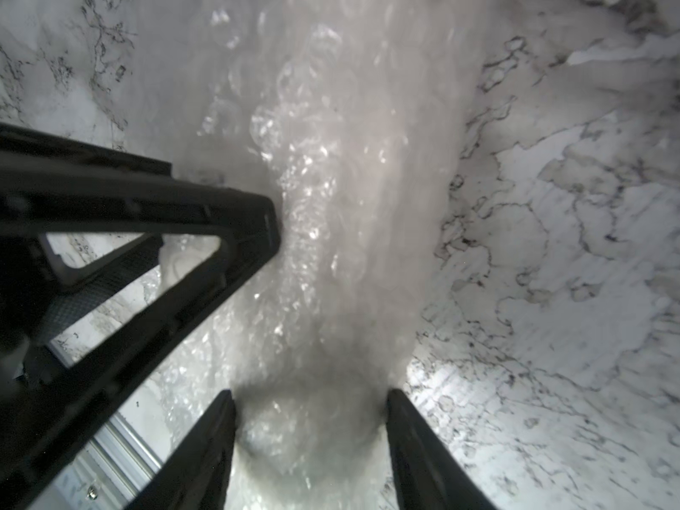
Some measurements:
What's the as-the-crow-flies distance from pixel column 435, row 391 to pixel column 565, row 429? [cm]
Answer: 4.7
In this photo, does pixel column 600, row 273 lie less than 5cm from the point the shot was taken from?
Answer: No.
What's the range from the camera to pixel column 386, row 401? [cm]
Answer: 9.7
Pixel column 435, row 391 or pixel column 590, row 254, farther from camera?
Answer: pixel column 435, row 391
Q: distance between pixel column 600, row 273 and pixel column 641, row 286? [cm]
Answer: 1.2
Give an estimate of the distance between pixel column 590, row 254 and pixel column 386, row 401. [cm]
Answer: 8.7
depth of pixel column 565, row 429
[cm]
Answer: 12.2
